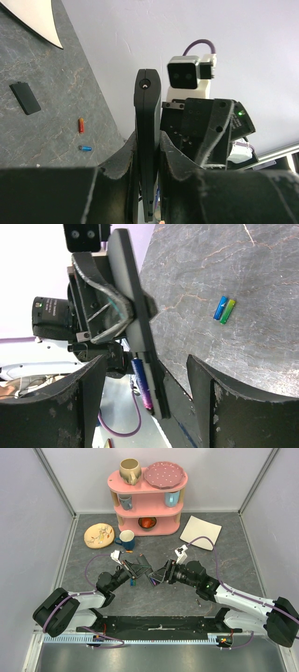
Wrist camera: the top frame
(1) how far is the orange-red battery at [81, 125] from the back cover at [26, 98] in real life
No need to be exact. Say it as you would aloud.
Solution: One hundred sixty-six millimetres
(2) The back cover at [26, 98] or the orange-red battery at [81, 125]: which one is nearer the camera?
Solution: The back cover
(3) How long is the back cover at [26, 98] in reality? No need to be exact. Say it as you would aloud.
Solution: Fifty-nine millimetres
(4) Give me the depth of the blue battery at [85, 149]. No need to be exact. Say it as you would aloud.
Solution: Four hundred fifty millimetres
